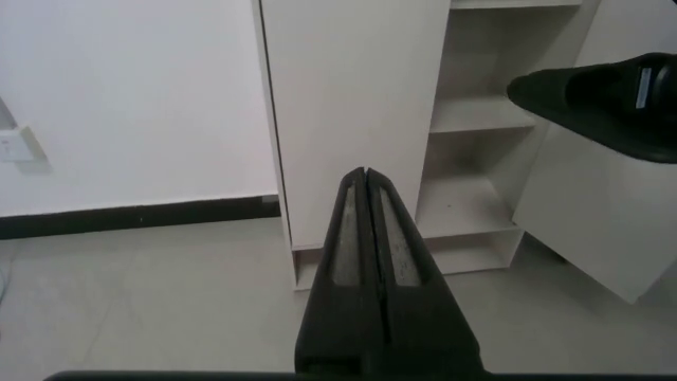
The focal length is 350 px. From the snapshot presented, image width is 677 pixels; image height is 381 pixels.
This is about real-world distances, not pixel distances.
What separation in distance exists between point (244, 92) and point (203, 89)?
83 mm

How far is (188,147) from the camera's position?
78.0 centimetres

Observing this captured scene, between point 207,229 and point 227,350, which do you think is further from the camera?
point 207,229

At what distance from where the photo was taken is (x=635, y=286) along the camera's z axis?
535 millimetres

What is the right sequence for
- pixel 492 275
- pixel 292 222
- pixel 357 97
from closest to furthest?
pixel 357 97
pixel 292 222
pixel 492 275

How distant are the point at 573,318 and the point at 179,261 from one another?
0.87m

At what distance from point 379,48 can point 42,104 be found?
68.9 centimetres

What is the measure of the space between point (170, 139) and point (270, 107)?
397 millimetres

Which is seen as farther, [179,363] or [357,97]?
[179,363]

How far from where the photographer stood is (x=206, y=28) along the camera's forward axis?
25.79 inches

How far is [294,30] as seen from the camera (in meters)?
0.43

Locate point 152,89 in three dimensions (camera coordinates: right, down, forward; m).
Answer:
(-0.375, -0.214, 0.703)

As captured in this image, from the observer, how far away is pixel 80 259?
79.8cm

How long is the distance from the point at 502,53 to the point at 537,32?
111 mm

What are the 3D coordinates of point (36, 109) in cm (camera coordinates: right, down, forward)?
(-60.8, -17.2, 69.5)

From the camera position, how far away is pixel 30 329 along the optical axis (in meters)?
0.68

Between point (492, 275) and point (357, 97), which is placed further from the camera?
point (492, 275)

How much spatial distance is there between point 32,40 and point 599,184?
3.322ft

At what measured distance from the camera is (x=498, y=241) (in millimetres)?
802

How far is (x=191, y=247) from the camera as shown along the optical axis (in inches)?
32.54

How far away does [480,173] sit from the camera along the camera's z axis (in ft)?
2.68

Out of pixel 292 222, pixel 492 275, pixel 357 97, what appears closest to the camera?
pixel 357 97

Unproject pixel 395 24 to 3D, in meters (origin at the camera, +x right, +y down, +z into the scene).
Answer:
(0.076, -0.219, 0.444)
